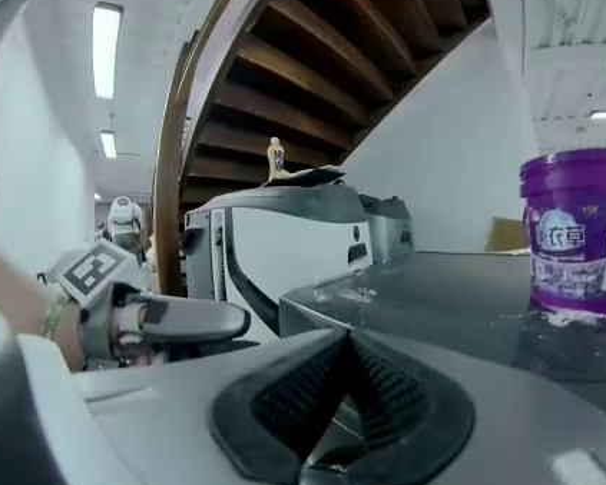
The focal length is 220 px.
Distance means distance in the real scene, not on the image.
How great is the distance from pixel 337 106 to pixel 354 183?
675 mm

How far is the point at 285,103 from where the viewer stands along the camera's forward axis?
128.0cm

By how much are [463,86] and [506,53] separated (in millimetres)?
471

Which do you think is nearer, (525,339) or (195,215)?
(525,339)

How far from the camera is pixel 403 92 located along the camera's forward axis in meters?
1.34

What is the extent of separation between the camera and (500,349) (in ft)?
0.39

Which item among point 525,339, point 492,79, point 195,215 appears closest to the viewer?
point 525,339

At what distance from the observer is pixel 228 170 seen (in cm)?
155.3

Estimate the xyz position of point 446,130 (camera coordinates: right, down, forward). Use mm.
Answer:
(976, -787, 1186)

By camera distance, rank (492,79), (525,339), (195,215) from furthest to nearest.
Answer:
(492,79) → (195,215) → (525,339)

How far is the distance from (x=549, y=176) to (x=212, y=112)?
1478mm

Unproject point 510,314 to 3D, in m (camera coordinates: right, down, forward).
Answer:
(0.204, 0.079, 0.154)

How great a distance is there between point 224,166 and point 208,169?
120 millimetres

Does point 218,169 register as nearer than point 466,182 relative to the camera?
No

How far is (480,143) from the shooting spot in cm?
104.4

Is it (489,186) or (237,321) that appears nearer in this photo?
(237,321)

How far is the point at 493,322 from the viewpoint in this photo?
0.15 m

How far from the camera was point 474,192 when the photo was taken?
1127 millimetres

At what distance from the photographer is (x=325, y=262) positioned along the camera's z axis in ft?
1.89

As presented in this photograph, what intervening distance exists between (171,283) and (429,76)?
2.35m

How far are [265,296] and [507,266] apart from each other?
1.923 ft

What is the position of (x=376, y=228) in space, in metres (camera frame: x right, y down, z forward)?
(0.385, -0.074, 1.105)

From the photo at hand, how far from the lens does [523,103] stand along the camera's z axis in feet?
2.76
